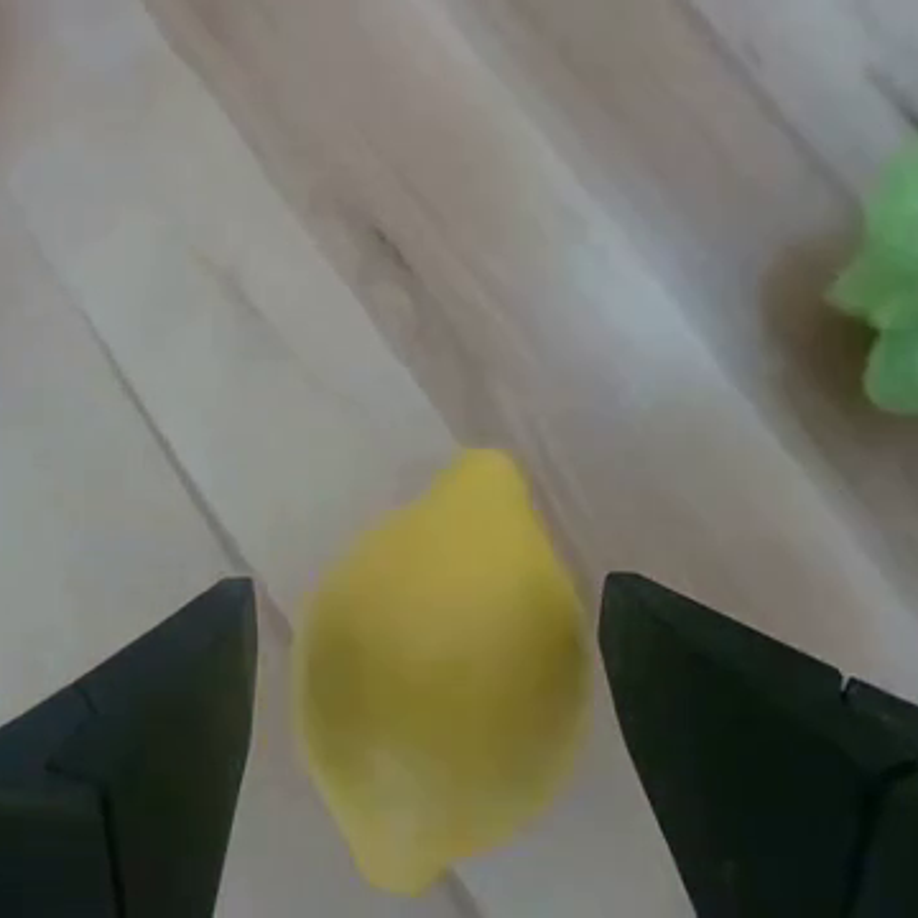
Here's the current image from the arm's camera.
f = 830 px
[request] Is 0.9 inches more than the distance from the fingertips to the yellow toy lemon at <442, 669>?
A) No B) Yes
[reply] B
